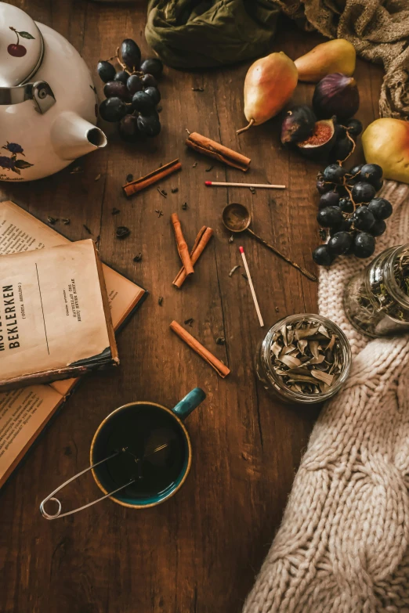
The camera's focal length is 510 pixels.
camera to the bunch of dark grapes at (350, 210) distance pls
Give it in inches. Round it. 19 in
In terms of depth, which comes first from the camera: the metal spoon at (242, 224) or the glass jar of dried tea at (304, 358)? the glass jar of dried tea
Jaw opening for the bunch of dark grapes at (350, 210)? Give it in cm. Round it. 7 cm
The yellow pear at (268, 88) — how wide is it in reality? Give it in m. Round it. 0.05 m
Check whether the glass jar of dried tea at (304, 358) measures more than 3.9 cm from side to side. yes
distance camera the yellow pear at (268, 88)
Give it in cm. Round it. 51 cm
